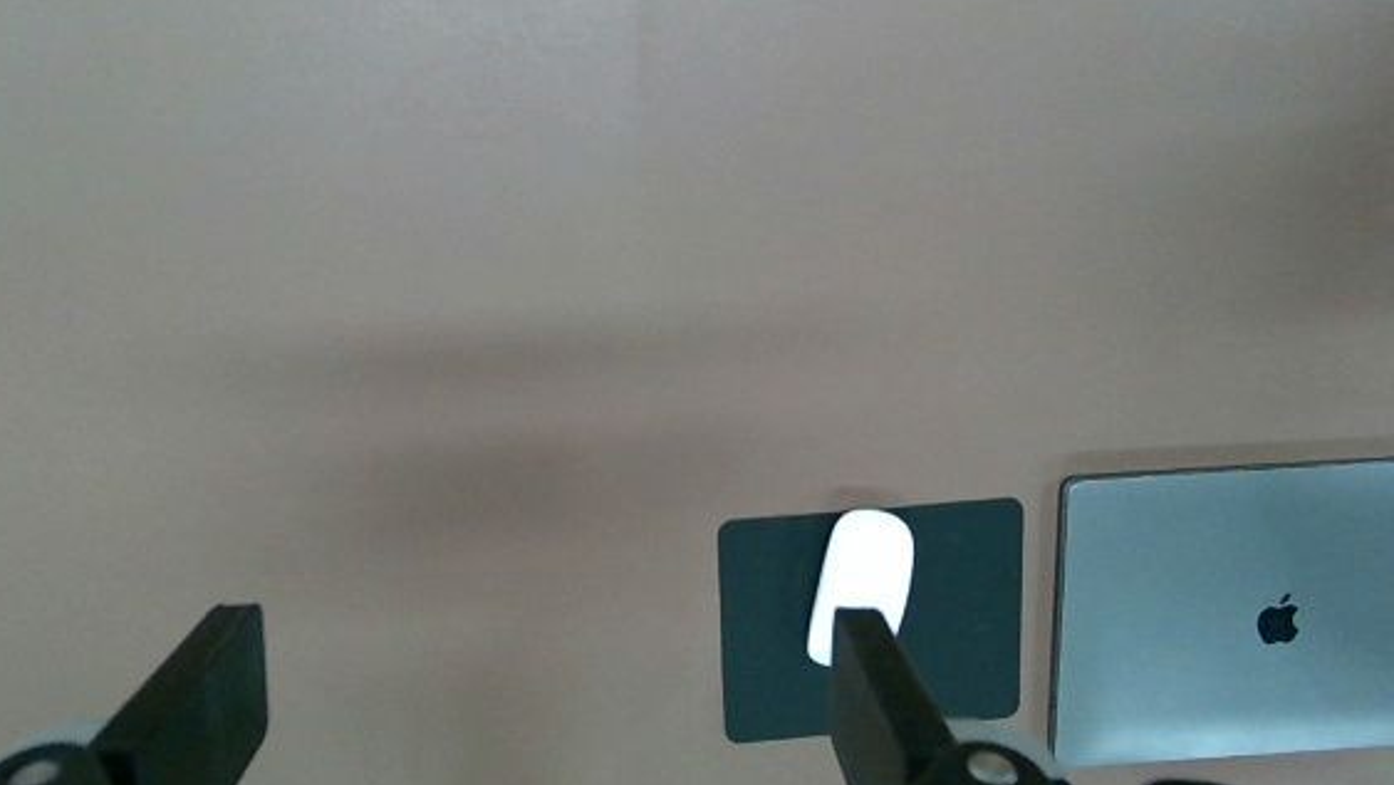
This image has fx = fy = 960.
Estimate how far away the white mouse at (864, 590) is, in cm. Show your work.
Real span ≈ 6.1 cm
Endpoints: (821, 581), (908, 600)
Apparent span = sqrt((908 - 821)^2 + (600 - 581)^2) = 89 px
Depth = focal length * real span / apparent span = 960 * 6.1 / 89 = 65.8 cm
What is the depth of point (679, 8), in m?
0.579
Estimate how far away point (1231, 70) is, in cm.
60.6
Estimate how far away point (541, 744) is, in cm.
65.0
